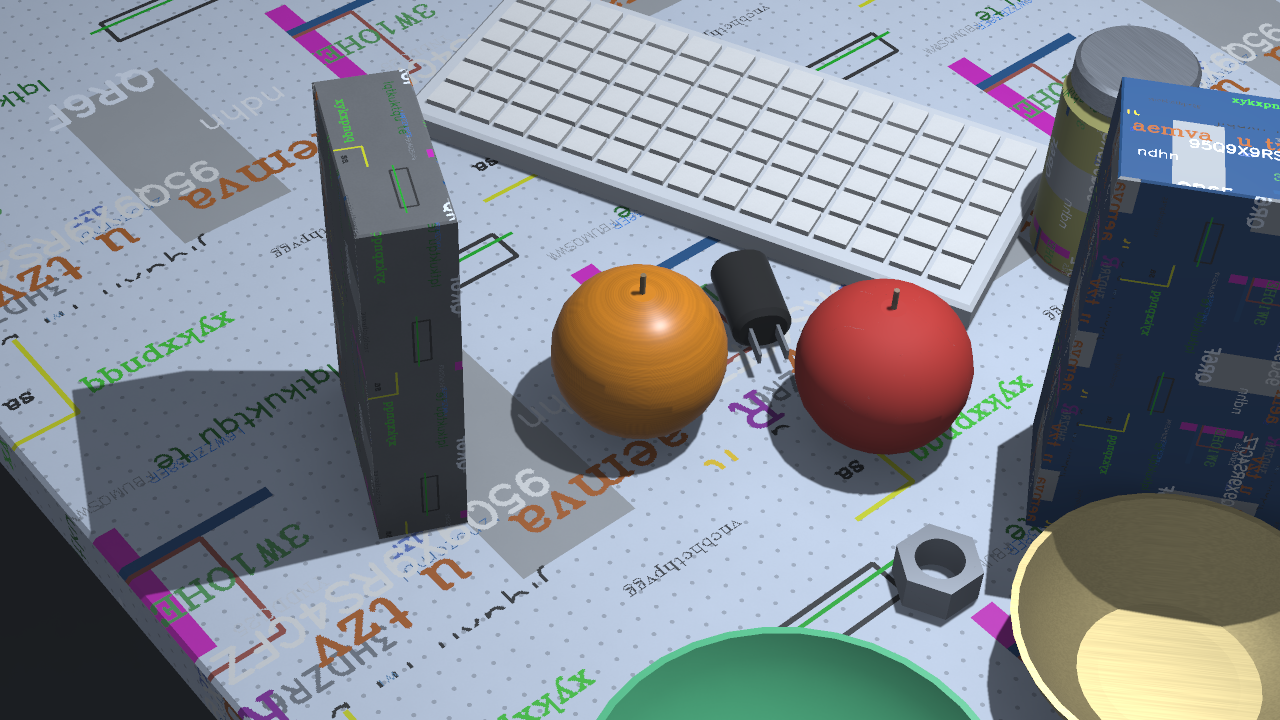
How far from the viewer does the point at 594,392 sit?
0.872m

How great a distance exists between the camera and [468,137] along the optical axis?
1.033 m

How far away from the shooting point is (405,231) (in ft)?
2.461

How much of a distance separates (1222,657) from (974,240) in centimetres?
24.1

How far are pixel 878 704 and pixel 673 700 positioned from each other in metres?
0.078

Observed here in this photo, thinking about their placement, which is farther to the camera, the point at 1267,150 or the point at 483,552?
the point at 483,552

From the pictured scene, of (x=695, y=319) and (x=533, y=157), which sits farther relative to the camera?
(x=533, y=157)

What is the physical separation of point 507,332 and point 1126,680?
1.034 ft

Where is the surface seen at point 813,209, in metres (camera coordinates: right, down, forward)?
(0.082, -0.072, 0.996)

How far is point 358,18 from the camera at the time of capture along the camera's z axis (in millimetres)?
1113

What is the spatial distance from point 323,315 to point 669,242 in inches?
6.63

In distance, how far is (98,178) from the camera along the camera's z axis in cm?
101.7

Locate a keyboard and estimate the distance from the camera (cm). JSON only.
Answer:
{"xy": [739, 145], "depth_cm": 103.1}

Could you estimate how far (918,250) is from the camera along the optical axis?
3.210ft

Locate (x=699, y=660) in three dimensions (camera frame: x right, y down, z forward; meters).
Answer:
(0.022, 0.113, 0.786)

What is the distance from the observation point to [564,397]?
2.940 ft

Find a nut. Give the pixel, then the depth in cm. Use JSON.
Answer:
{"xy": [942, 554], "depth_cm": 86.4}

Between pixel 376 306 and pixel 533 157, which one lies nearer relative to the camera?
pixel 376 306

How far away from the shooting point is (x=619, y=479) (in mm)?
896
